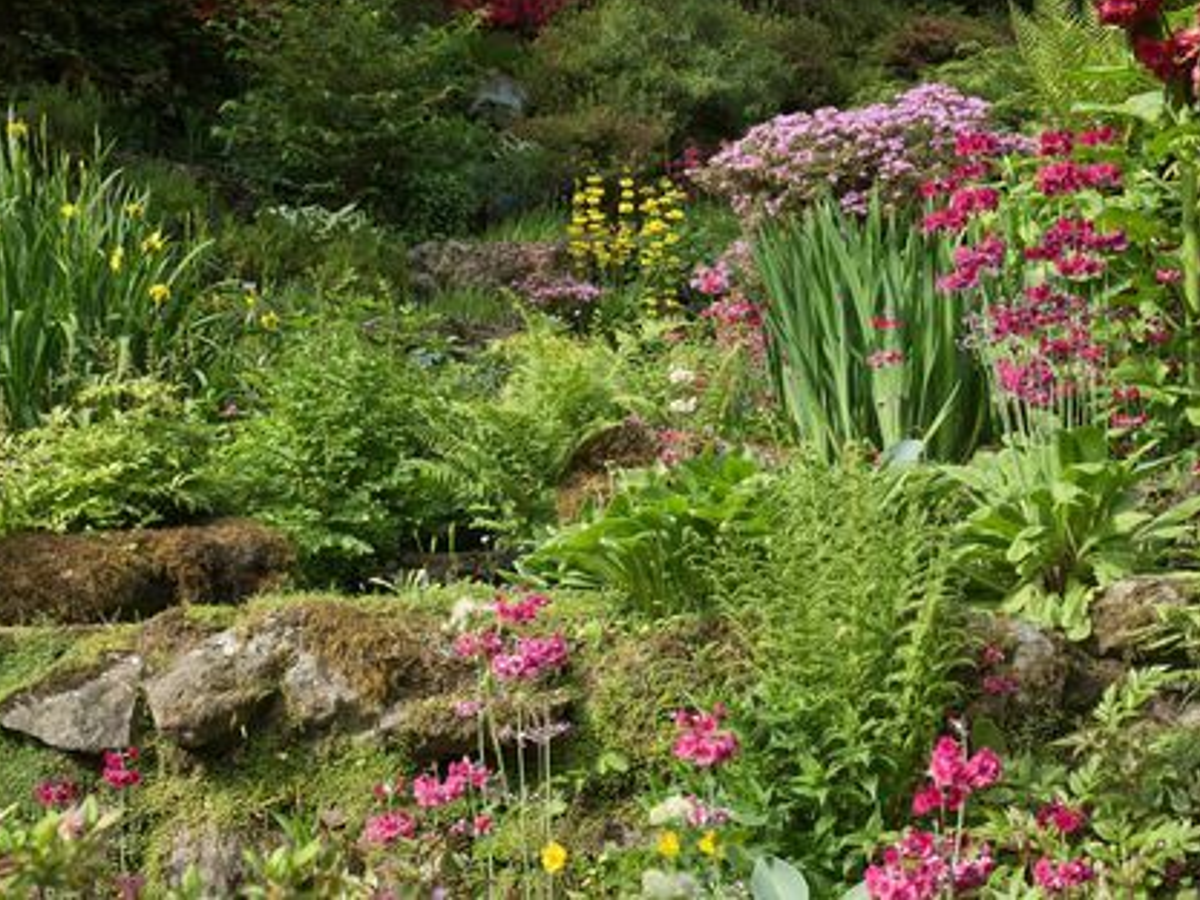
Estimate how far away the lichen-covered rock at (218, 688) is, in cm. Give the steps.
Opposite edges: (153, 726), (292, 645)
Physical size ≈ 34.5 cm
Size in pixels = √((292 − 153)² + (726 − 645)²) = 161 px
Focal length ≈ 1700 px
Depth = focal length × physical size / size in pixels = 1700 × 34.5 / 161 = 364.3 cm
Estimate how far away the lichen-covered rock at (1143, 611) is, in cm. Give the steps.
Opposite edges: (1096, 649), (1190, 575)
Physical size ≈ 25.9 cm
Size in pixels = √((1190 − 1096)² + (649 − 575)²) = 120 px
Depth = focal length × physical size / size in pixels = 1700 × 25.9 / 120 = 366.9 cm
